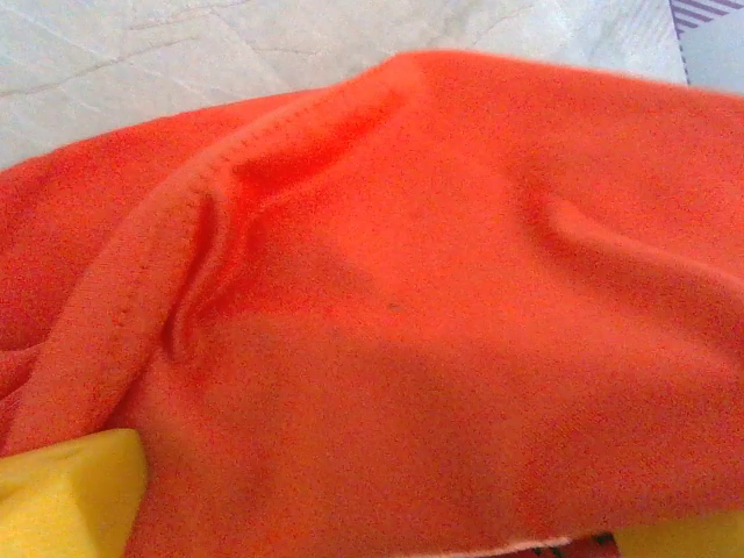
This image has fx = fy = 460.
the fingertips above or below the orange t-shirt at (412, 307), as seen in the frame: Below.
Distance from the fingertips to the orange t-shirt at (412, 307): 0.03 meters.
